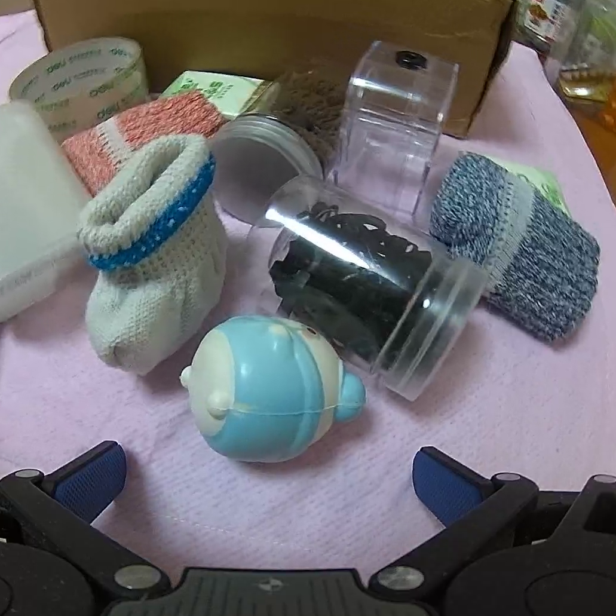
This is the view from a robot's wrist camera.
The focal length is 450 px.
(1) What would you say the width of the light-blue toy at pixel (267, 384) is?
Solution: 4.7 centimeters
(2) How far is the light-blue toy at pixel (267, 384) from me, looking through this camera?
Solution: 12.2 centimeters
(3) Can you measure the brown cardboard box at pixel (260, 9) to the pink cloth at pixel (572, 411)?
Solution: 25.9 centimeters
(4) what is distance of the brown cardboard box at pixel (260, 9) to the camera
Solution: 19.8 centimeters
